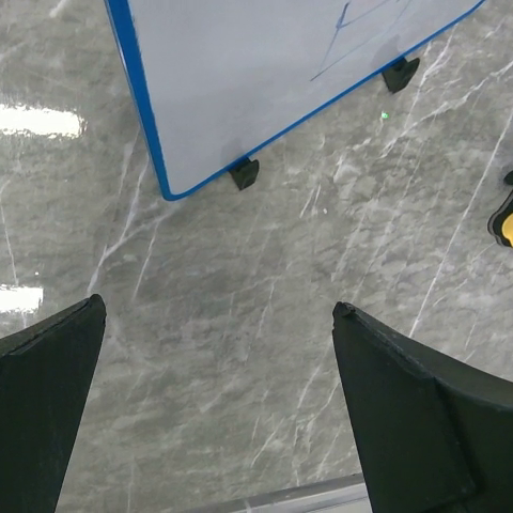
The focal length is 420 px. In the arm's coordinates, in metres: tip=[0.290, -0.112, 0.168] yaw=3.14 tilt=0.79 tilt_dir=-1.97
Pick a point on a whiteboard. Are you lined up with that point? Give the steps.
Whiteboard: at (224, 74)
Going straight down, the gripper lands at: (144, 249)
Offset right in the image: about 0.018 m
Offset up in the image: about 0.091 m
Image right, in the arm's axes = (cos(yaw), sin(yaw)) = (cos(3.14), sin(3.14)) = (-1.000, 0.002)
Image up, in the arm's axes = (-sin(yaw), cos(yaw)) = (-0.002, -1.000)
Move = offset right * image right + offset up * image up = 0.018 * (-1.000, 0.002) + 0.091 * (-0.002, -1.000) = (-0.018, -0.091) m
Goal = tip + move = (0.290, -0.112) + (-0.018, -0.091) = (0.272, -0.203) m
Length of the move = sqrt((-0.018)^2 + (-0.091)^2) = 0.093 m
Lined up (within 0.02 m)? 0.093 >= 0.02, so no
